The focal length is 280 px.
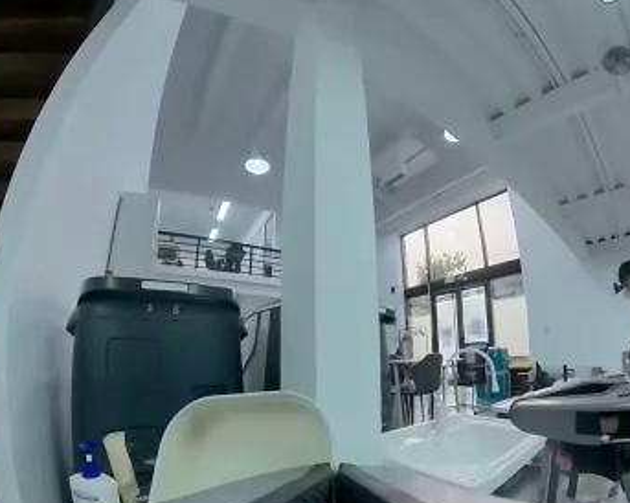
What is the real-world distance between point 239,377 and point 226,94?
4410 millimetres

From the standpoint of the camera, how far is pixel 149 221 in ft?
6.10

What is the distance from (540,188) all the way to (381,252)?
4533mm

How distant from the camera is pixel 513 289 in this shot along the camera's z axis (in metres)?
4.76

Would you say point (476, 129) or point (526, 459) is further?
point (476, 129)

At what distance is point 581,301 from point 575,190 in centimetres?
224.7

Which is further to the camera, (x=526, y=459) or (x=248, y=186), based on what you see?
(x=248, y=186)

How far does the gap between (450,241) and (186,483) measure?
266.47 inches

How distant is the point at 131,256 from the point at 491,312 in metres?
5.90

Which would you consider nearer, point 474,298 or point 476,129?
point 476,129

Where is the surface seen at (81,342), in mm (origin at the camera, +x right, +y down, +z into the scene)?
(-681, 221, 645)

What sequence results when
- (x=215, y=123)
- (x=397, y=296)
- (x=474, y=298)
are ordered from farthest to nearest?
(x=397, y=296), (x=474, y=298), (x=215, y=123)

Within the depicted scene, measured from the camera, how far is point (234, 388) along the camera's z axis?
824 mm

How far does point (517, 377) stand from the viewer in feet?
12.28

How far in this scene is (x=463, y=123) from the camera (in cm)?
192.5

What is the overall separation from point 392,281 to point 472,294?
200.9 cm

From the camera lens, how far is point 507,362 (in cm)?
377.7

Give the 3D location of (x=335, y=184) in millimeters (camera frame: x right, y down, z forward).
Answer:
(58, -198, 833)

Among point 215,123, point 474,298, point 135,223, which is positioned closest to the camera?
point 135,223

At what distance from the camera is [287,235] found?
36.13 inches

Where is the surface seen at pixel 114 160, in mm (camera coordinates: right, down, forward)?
(-1166, -590, 1492)

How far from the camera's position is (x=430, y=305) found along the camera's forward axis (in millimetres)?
5973

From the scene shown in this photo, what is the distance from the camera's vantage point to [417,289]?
6.43 meters
